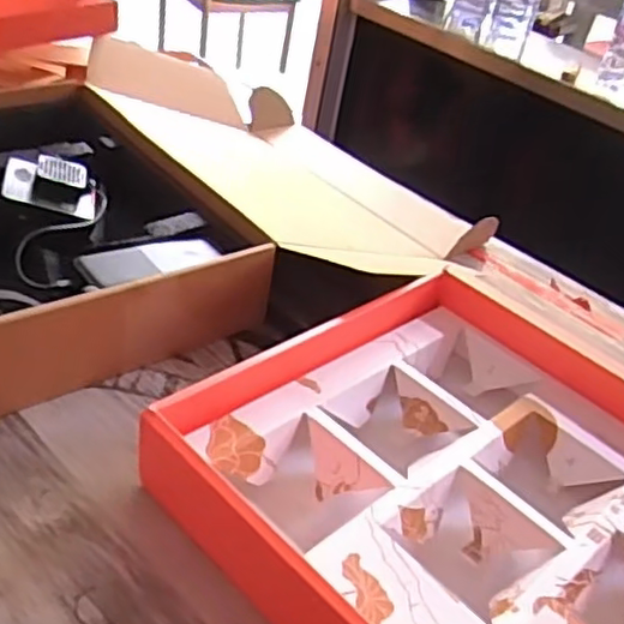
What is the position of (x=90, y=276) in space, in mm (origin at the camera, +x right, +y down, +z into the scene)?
(-171, -27, 598)

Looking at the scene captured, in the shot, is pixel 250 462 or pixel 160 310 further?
pixel 160 310

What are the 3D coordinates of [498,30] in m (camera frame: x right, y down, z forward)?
(0.304, -0.458, 1.254)

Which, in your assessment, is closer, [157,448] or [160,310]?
[157,448]

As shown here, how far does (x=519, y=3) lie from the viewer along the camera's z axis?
48.04 inches

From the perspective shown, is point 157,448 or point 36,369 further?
point 36,369

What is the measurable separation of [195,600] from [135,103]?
0.74 metres

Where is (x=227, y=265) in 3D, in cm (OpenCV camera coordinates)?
(-6.8, -3.7, 62.1)

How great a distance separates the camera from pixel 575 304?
32.04 inches

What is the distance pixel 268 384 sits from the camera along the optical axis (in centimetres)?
55.6

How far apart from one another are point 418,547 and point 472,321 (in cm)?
24.3

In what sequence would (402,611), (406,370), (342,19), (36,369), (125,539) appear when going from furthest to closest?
(342,19) → (406,370) → (36,369) → (125,539) → (402,611)

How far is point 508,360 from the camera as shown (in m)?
0.66

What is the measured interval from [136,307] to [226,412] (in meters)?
0.12

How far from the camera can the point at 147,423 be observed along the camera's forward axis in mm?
487

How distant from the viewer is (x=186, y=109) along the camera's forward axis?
1.05 meters

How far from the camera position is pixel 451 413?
0.58m

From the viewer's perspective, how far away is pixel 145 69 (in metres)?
1.03

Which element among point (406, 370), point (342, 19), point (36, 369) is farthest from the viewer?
point (342, 19)

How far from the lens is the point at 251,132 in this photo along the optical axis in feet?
3.46

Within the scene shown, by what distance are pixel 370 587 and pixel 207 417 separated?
157 mm

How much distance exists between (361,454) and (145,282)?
0.21 m

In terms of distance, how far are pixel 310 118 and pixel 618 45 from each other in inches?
23.69
